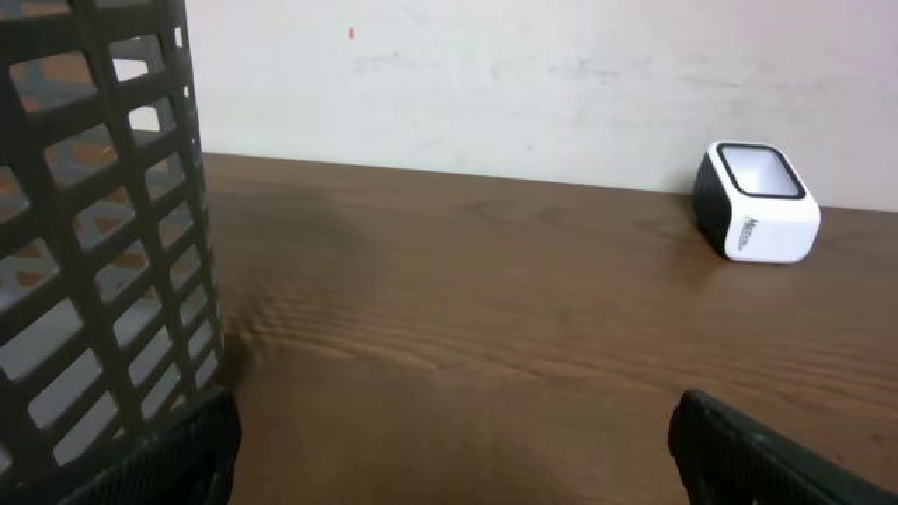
Which direction and how far sideways to align the fingertips with the grey basket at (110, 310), in centimetres? -> The left-right offset of the grey basket with respect to the end effector is 11.9 centimetres left.
Quick check: fingertips to the grey basket, along the approach axis, how far, in centimetres? -> The approach depth from the fingertips to the grey basket is about 6.2 centimetres.
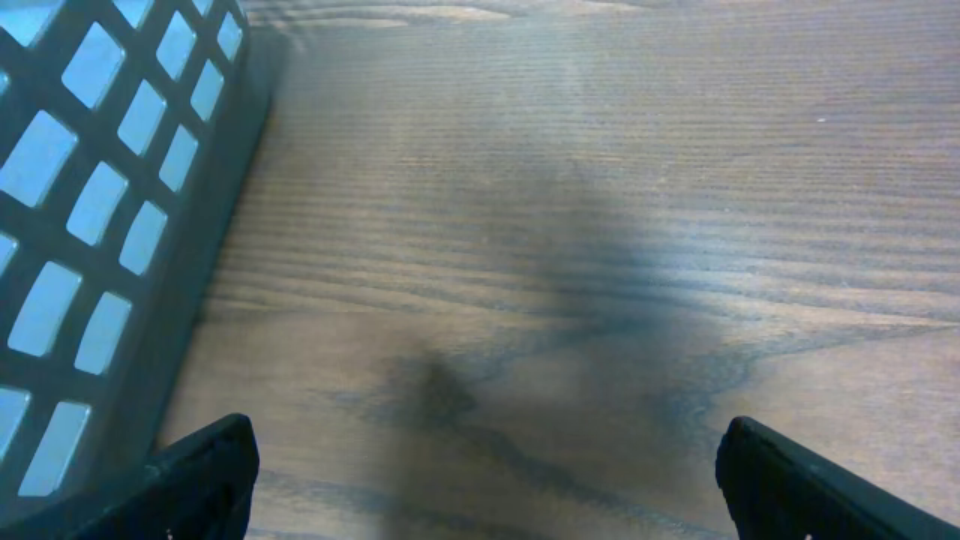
Which direction and how far sideways to align the fingertips with the grey basket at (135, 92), in centimetres? -> The left-right offset of the grey basket with respect to the end effector is 11.7 centimetres left.
Quick check: fingertips to the grey basket, along the approach axis, how far, in centimetres? -> The approach depth from the fingertips to the grey basket is about 10.2 centimetres.
